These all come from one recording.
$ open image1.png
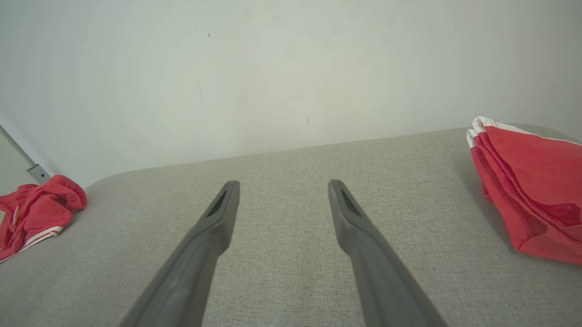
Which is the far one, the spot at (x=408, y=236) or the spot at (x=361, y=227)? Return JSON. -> {"result": "spot at (x=408, y=236)"}
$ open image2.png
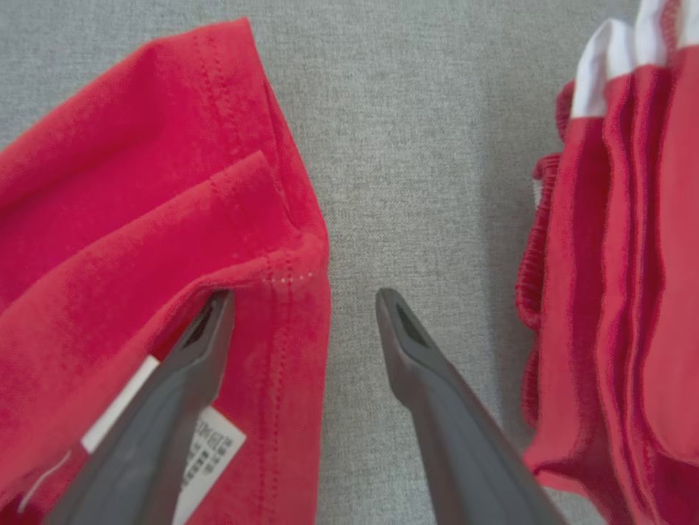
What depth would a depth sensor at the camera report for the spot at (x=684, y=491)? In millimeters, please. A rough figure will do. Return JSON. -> {"result_mm": 97}
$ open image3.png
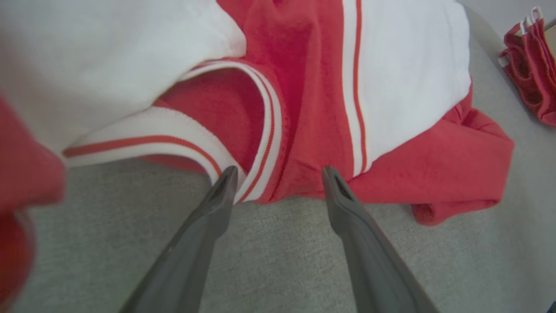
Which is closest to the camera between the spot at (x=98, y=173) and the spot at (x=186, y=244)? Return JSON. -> {"result": "spot at (x=186, y=244)"}
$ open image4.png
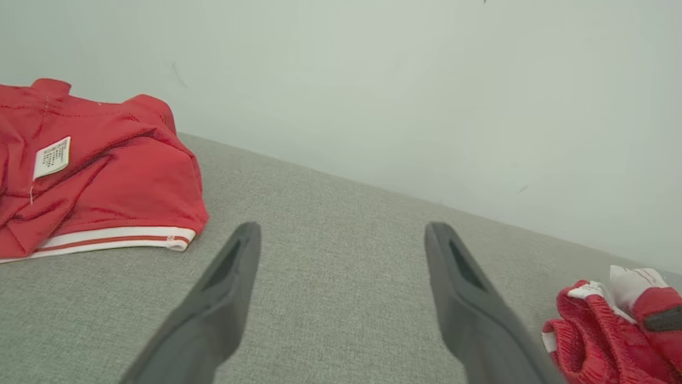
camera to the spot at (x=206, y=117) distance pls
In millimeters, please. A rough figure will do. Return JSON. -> {"result_mm": 626}
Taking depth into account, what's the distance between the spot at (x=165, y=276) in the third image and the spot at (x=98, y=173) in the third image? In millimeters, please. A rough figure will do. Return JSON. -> {"result_mm": 67}
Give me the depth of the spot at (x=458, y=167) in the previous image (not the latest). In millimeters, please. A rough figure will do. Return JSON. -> {"result_mm": 113}
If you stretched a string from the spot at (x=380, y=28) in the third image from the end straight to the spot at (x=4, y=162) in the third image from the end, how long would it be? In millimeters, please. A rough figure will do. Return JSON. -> {"result_mm": 139}
